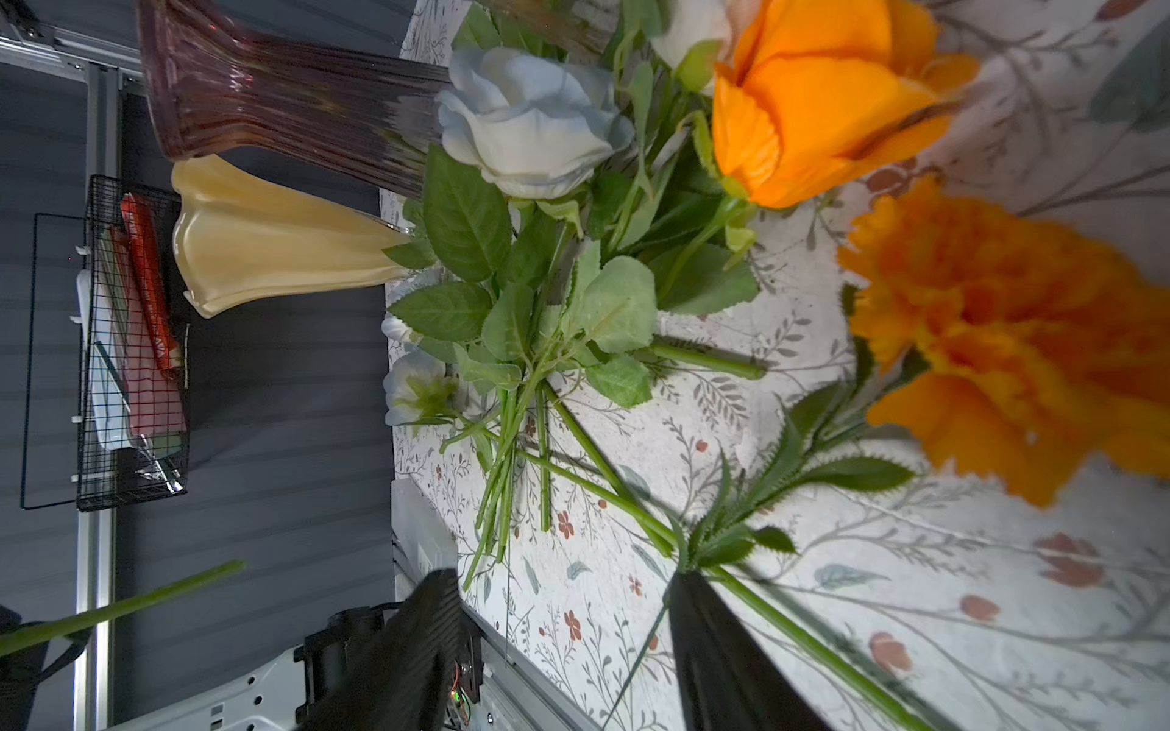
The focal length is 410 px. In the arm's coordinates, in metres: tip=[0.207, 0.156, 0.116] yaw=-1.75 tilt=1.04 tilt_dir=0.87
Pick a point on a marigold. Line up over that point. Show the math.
Marigold: at (1038, 323)
Spot straight below the gripper: (805, 499)
Gap right in the image ≈ 0.064 m
Gap up in the image ≈ 0.057 m
Image right, in the arm's axes = (cos(yaw), sin(yaw)) = (cos(-1.75), sin(-1.75)) = (-0.178, -0.984)
Image up, in the arm's axes = (-sin(yaw), cos(yaw)) = (0.984, -0.178)
Move = gap right · image right + gap up · image up = 0.064 · (-0.178, -0.984) + 0.057 · (0.984, -0.178) = (0.045, -0.073) m
Target = tip + move = (0.207, 0.156) + (0.045, -0.073) = (0.252, 0.083) m
Length of the move = √(0.045² + (-0.073)²) = 0.086 m
Already lined up (within 0.02 m)? 0.086 ≥ 0.02, so no
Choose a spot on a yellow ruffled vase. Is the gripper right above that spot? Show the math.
Yellow ruffled vase: at (265, 239)
Spot straight below the gripper: (805, 499)
Gap right in the image ≈ -0.382 m
Gap up in the image ≈ 0.142 m
Image right, in the arm's axes = (cos(yaw), sin(yaw)) = (cos(-1.75), sin(-1.75)) = (-0.178, -0.984)
Image up, in the arm's axes = (-sin(yaw), cos(yaw)) = (0.984, -0.178)
Move = gap right · image right + gap up · image up = -0.382 · (-0.178, -0.984) + 0.142 · (0.984, -0.178) = (0.208, 0.351) m
Target = tip + move = (0.207, 0.156) + (0.208, 0.351) = (0.415, 0.507) m
Length of the move = √(0.208² + 0.351²) = 0.408 m
Lined up (within 0.02 m)? 0.408 ≥ 0.02, so no
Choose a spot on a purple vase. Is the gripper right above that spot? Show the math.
Purple vase: at (339, 108)
Spot straight below the gripper: (805, 499)
Gap right in the image ≈ -0.230 m
Gap up in the image ≈ 0.198 m
Image right, in the arm's axes = (cos(yaw), sin(yaw)) = (cos(-1.75), sin(-1.75)) = (-0.178, -0.984)
Image up, in the arm's axes = (-sin(yaw), cos(yaw)) = (0.984, -0.178)
Move = gap right · image right + gap up · image up = -0.230 · (-0.178, -0.984) + 0.198 · (0.984, -0.178) = (0.236, 0.191) m
Target = tip + move = (0.207, 0.156) + (0.236, 0.191) = (0.443, 0.347) m
Length of the move = √(0.236² + 0.191²) = 0.304 m
Lined up (within 0.02 m)? 0.304 ≥ 0.02, so no
